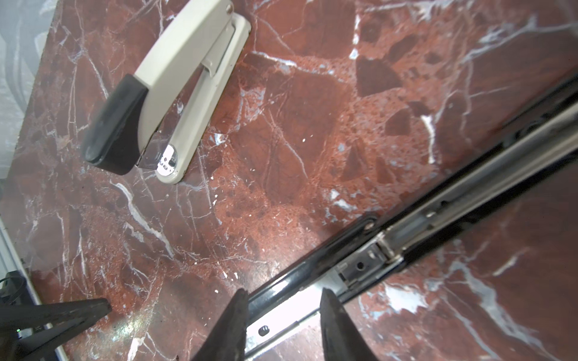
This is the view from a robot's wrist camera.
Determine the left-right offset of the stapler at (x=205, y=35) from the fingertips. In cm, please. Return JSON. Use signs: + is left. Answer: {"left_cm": 5.3}
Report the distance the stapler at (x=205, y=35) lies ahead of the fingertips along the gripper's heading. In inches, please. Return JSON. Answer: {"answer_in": 4.5}
